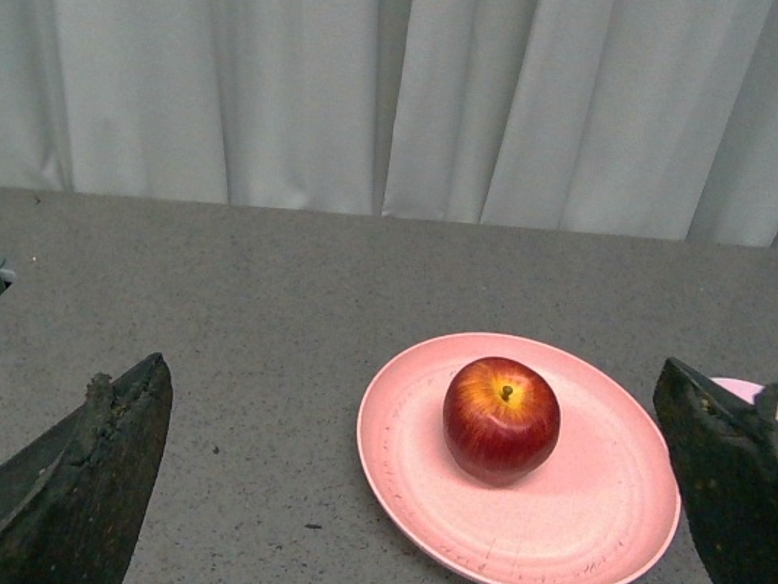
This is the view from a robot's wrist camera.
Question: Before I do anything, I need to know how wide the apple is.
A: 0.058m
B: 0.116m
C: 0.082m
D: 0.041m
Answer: C

